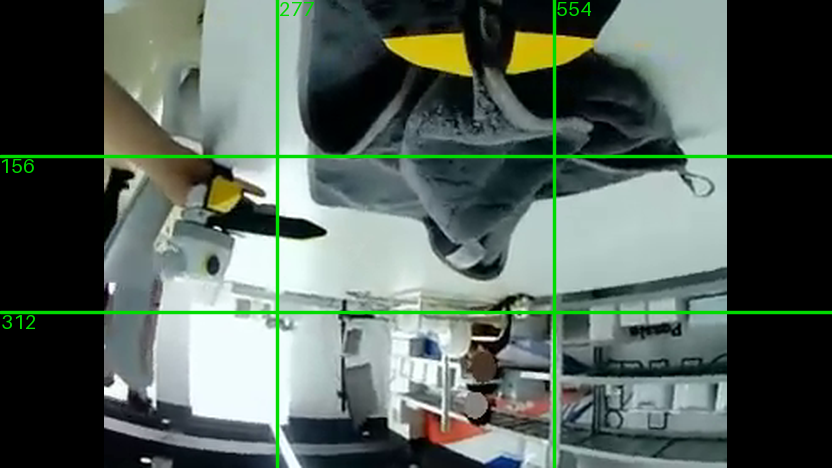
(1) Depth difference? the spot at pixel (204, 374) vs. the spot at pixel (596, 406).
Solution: 2.01 metres.
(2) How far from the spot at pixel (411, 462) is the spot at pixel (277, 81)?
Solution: 5.07 metres.
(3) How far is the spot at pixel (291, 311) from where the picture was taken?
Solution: 3.55 metres.
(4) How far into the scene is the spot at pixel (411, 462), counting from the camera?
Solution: 4.18 metres.
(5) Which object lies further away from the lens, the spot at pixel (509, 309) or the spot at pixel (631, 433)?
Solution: The spot at pixel (631, 433).
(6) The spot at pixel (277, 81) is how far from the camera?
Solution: 0.25 metres.
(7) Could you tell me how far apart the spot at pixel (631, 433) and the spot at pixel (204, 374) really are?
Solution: 5.72 metres.
